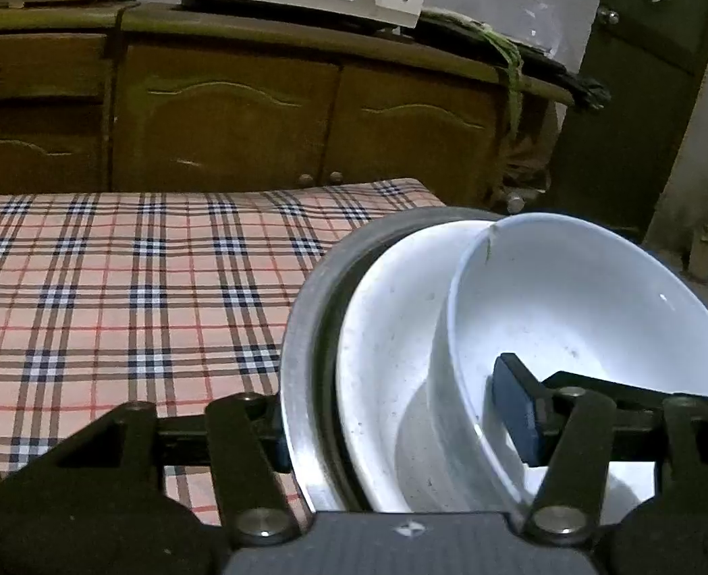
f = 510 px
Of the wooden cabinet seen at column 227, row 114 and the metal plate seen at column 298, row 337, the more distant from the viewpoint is the wooden cabinet.
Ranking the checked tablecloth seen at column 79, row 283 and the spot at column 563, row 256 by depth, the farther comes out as the checked tablecloth seen at column 79, row 283.
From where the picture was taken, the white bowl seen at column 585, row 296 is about 0.17 m away.
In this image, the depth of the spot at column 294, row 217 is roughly 0.68 m.
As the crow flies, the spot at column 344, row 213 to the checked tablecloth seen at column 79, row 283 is 0.39 m.
